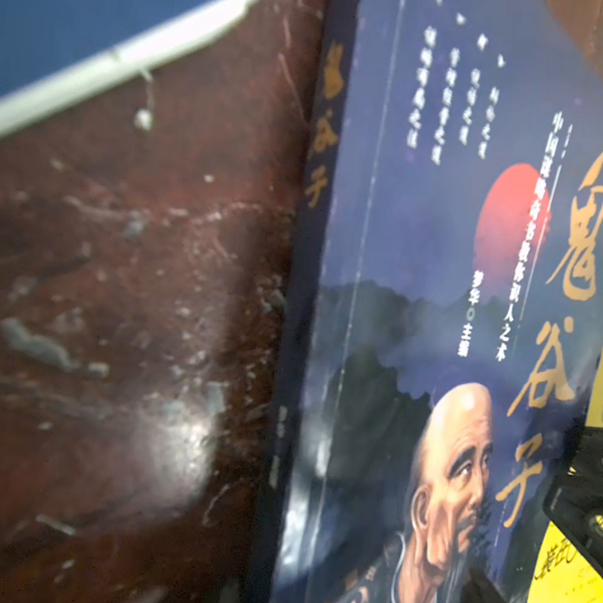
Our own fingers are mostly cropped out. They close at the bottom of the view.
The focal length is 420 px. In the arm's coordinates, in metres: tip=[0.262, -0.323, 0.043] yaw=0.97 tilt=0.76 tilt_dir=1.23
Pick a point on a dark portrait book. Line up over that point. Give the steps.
Dark portrait book: at (436, 299)
Where the gripper would land: (341, 575)
Offset right in the image: about 0.031 m
Offset up in the image: about 0.058 m
Image right, in the arm's axes = (cos(yaw), sin(yaw)) = (cos(0.97), sin(0.97)) = (0.565, 0.825)
Image up, in the arm's axes = (-sin(yaw), cos(yaw)) = (-0.825, 0.565)
Move = offset right * image right + offset up * image up = 0.031 * (0.565, 0.825) + 0.058 * (-0.825, 0.565) = (-0.030, 0.058) m
Target = tip + move = (0.262, -0.323) + (-0.030, 0.058) = (0.232, -0.265) m
Length of the move = sqrt((-0.030)^2 + 0.058^2) = 0.065 m
Lined up before the move (within 0.02 m)? 0.065 >= 0.02, so no
